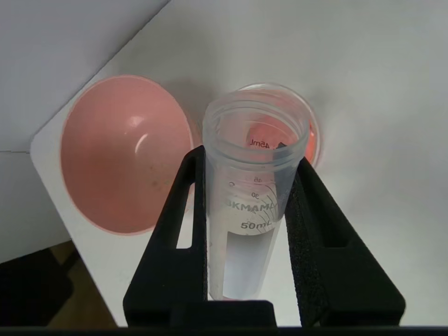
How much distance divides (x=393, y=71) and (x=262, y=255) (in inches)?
9.35

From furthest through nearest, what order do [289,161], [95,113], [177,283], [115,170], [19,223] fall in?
[19,223] → [115,170] → [95,113] → [289,161] → [177,283]

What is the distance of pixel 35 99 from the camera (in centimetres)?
35.0

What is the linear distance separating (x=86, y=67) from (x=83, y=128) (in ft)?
0.300

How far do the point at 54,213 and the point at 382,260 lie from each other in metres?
0.670

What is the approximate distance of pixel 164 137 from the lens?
13.23 inches

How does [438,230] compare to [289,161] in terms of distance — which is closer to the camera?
[289,161]

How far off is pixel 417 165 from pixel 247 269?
221 mm

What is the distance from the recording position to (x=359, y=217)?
287 millimetres

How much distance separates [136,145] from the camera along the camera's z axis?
1.135 ft

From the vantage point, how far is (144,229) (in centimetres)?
28.6

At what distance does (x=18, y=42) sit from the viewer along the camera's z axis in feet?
0.895

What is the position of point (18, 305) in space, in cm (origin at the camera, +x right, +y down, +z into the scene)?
(-53.5, 35.7, 76.6)

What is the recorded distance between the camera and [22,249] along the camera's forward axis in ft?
2.429

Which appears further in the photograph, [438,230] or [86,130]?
[86,130]

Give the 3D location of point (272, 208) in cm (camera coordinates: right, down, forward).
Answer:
(1.7, 1.4, 10.8)

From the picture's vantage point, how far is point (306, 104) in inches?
11.64
